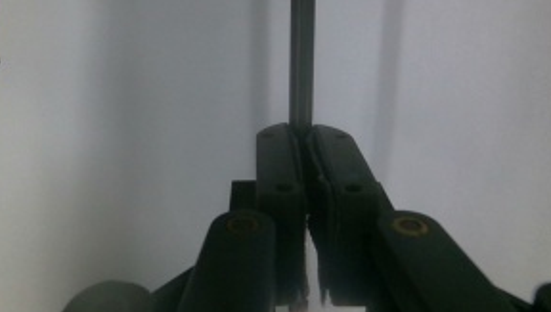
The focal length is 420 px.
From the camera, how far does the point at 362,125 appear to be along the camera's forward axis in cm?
15.2

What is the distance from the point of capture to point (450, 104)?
0.149 meters

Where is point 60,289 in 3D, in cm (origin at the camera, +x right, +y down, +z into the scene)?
(-8.5, 5.3, 16.3)

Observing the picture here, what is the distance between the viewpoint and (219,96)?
15.2cm

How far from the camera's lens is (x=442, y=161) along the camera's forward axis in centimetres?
15.2

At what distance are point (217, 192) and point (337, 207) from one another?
8.7 centimetres

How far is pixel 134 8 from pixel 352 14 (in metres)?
0.080

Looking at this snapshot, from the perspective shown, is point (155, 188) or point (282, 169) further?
point (155, 188)

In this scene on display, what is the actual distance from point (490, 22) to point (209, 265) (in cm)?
13.5

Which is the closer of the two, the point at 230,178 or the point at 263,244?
the point at 263,244

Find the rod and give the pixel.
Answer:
(301, 20)

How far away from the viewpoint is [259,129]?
153 millimetres

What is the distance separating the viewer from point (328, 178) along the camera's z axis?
0.083m

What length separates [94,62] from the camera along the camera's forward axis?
15.2 centimetres

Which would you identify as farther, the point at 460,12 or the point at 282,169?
the point at 460,12

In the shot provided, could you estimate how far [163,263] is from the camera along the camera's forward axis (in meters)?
0.161

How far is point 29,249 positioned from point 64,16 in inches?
3.60

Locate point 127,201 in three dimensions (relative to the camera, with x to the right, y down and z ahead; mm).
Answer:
(-57, 17, 158)
